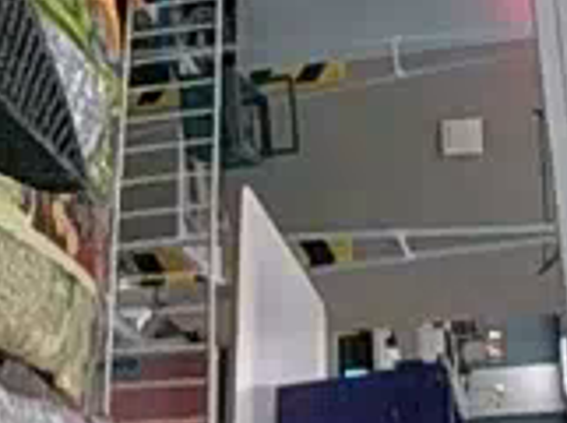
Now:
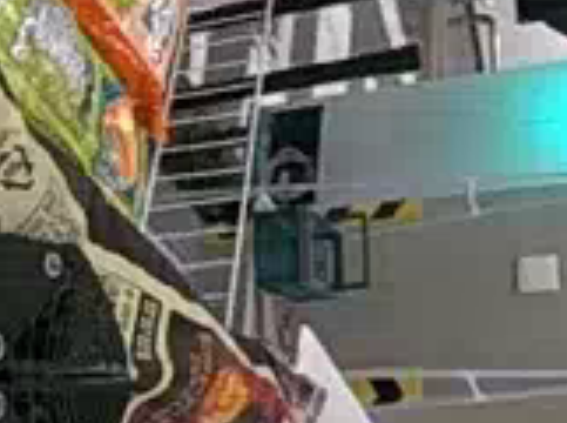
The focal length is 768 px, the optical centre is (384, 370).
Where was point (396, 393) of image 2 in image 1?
[327, 255]
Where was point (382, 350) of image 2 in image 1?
[316, 216]
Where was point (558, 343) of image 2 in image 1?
[482, 203]
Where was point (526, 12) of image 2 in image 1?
out of view
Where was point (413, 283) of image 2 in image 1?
[340, 147]
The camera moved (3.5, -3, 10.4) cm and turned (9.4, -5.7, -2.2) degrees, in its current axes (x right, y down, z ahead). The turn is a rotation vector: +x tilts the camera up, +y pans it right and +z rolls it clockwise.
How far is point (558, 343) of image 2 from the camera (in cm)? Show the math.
Same point in image 1: (482, 203)
Lens distortion: small
Corrected for the turn = (482, 203) rotated by (-9.4, 5.7, 2.2) degrees = (562, 335)
Parallax in y = 335 - 343 = -8 px, too small to triangulate
Depth by eye: about 226.4 cm
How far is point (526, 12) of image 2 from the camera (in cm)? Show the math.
Same point in image 1: out of view, so can't triangulate
Depth by eye: about 189.8 cm
